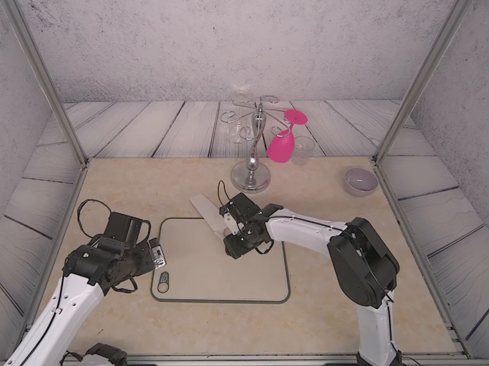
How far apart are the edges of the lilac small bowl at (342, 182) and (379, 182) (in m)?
0.133
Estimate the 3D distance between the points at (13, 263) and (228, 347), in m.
0.620
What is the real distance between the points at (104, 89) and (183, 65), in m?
0.281
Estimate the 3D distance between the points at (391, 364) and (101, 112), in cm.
108.8
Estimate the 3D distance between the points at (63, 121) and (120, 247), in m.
0.722
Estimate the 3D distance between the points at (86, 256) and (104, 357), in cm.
26.4
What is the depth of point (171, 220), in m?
1.046
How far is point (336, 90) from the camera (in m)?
1.052
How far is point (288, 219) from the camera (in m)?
0.663
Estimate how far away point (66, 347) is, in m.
0.460
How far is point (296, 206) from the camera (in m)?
1.106
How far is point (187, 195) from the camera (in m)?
1.124
